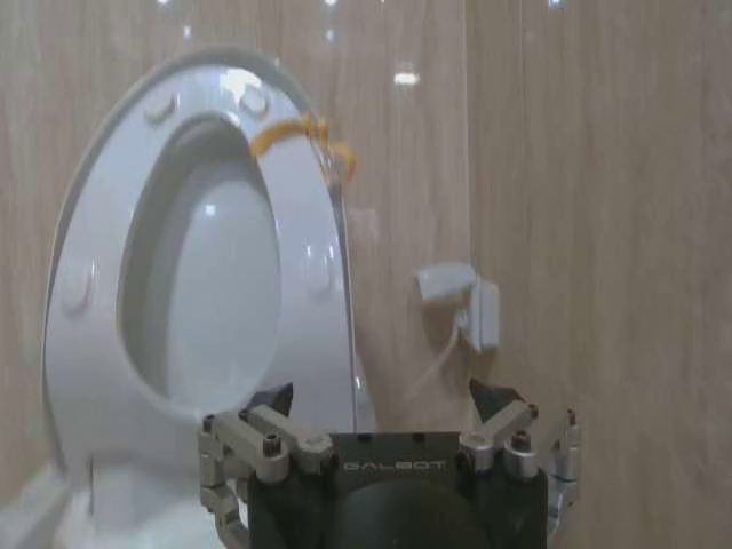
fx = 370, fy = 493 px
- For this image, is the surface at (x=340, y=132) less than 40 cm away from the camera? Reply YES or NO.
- NO.
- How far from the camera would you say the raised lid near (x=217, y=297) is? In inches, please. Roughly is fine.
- 21 in.
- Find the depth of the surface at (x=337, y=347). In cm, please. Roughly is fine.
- 43 cm.
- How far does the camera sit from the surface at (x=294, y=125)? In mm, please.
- 491 mm.
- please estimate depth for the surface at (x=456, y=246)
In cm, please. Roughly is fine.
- 82 cm.
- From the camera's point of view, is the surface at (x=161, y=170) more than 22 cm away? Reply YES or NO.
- YES.
